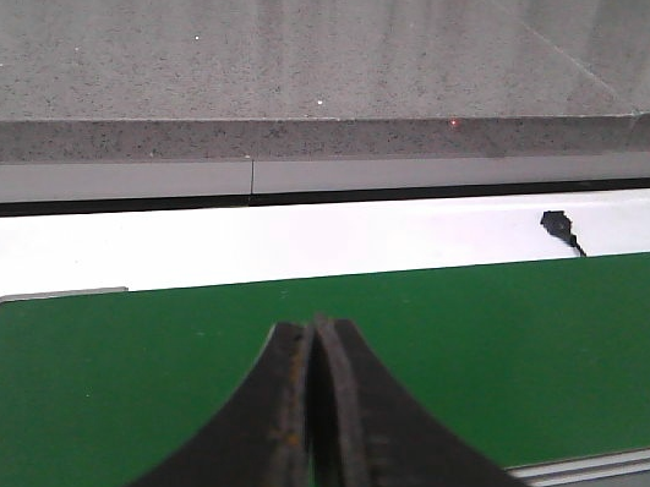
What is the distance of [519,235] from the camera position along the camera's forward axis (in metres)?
0.59

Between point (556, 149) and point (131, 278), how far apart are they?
427 mm

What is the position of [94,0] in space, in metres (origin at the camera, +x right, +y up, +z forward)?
(-0.279, 0.295, 0.721)

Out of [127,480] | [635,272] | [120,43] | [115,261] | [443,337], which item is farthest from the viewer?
[120,43]

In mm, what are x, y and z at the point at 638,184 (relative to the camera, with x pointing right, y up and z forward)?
(340, 65, 669)

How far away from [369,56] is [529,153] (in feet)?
0.66

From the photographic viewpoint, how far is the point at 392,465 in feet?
0.22

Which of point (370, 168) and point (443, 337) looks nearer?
point (443, 337)

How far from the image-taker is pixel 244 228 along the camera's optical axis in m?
0.56

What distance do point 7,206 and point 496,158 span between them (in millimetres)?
468

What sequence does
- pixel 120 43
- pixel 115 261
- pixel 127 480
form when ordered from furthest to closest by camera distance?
pixel 120 43, pixel 115 261, pixel 127 480

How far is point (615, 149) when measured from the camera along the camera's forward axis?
0.63 metres

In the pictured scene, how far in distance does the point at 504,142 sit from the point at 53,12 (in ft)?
1.70

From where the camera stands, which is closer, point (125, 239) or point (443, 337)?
point (443, 337)

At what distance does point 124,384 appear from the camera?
331mm

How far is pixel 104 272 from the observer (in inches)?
19.30

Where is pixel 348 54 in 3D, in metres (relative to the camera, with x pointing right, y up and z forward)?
(0.026, 0.209, 0.661)

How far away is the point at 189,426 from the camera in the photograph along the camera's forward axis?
1.034 ft

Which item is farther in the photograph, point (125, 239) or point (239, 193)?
point (239, 193)

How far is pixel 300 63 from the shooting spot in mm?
630

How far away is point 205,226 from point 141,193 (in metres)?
0.07

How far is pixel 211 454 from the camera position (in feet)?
0.22

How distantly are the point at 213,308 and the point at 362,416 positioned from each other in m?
0.31
